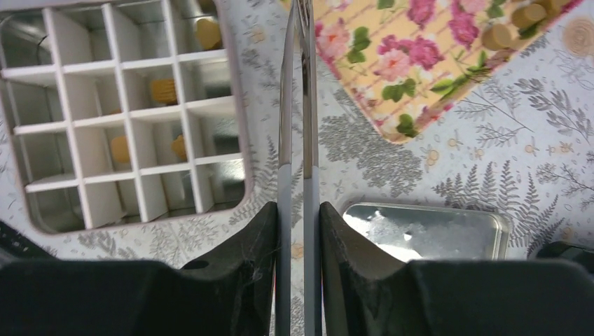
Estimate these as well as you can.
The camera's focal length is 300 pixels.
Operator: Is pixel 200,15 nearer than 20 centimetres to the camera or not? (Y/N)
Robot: N
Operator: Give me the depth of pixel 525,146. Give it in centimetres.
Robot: 32.6 centimetres
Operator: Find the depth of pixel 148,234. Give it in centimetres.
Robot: 30.7 centimetres
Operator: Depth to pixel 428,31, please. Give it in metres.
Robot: 0.302 metres
